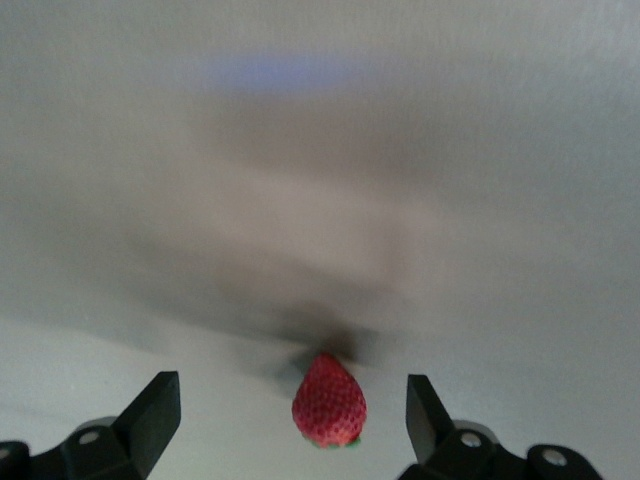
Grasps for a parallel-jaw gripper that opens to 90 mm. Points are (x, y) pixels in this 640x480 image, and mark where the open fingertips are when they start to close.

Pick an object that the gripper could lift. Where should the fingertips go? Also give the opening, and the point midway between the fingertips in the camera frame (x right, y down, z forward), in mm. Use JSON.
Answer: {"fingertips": [[270, 383], [389, 391]], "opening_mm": 53, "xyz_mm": [3, 65, 172]}

